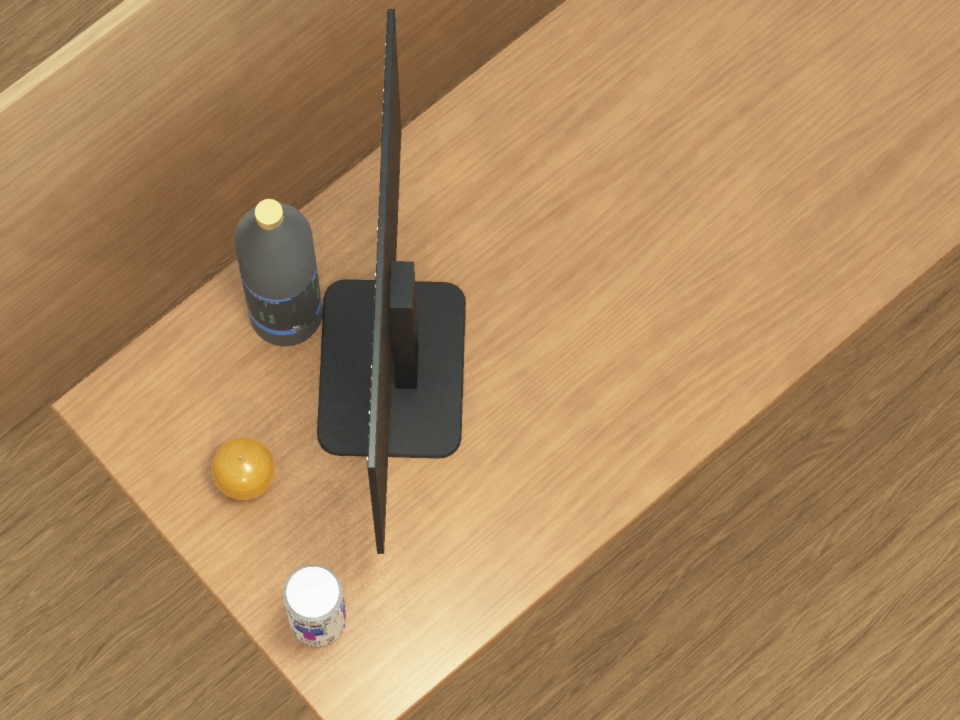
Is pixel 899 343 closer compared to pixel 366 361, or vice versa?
pixel 366 361

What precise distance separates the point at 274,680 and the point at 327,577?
35.29 inches

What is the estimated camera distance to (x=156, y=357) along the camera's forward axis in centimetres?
340.4

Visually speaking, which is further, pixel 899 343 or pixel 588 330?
pixel 899 343

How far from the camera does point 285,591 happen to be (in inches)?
125.33

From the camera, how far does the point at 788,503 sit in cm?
414.1

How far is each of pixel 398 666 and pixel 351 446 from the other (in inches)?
10.55

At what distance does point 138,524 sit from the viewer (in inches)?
162.49

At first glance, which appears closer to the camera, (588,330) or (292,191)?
(588,330)

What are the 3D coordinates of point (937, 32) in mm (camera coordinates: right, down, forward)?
(568, -407, 3552)

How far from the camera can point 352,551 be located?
332.4cm

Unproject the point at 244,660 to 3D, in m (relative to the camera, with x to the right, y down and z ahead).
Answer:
(-0.334, 0.426, 4.060)

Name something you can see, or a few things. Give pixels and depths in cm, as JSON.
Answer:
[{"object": "bottle", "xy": [279, 273], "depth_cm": 319.0}, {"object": "can", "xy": [315, 605], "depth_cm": 317.7}]

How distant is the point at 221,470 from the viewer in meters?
3.295

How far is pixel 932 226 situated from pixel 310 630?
0.908 m

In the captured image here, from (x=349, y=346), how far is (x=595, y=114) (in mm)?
427

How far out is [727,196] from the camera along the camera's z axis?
136.88 inches

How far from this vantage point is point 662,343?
134.34 inches
